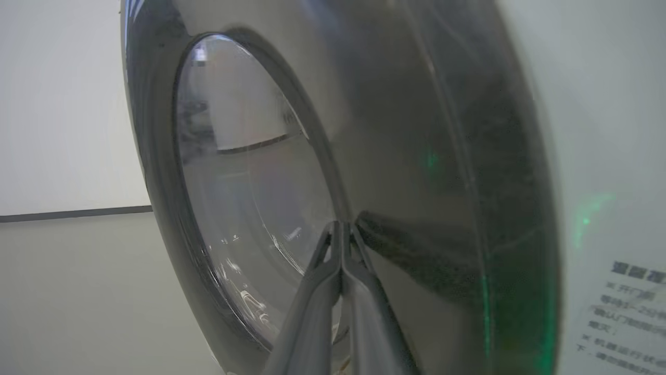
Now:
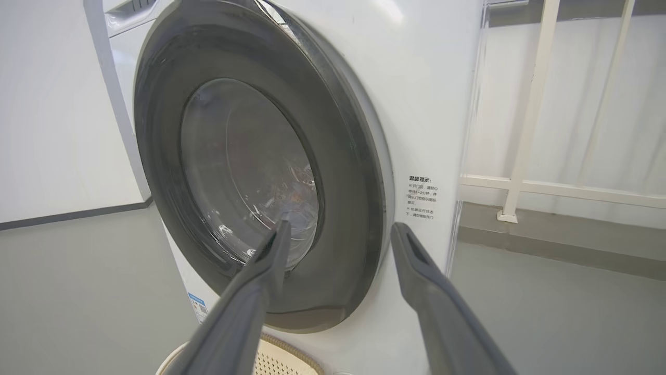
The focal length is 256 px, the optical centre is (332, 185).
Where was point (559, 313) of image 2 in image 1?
out of view
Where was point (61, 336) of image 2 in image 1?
[56, 353]
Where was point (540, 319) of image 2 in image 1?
out of view
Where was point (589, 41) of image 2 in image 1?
out of view
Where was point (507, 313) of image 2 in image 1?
out of view
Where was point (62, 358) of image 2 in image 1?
out of view
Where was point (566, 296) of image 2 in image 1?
out of view
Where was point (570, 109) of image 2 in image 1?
out of view
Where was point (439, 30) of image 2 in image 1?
out of view
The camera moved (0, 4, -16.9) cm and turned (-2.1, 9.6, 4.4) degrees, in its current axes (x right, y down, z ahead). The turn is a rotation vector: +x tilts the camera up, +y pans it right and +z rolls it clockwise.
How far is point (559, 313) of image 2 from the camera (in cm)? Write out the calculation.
Match in image 1: out of view, so can't triangulate
Estimated depth ≈ 66.1 cm
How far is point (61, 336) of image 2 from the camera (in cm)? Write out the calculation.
Match in image 1: (56, 353)
Lens distortion: too large to triangulate
Estimated depth ≈ 64.0 cm
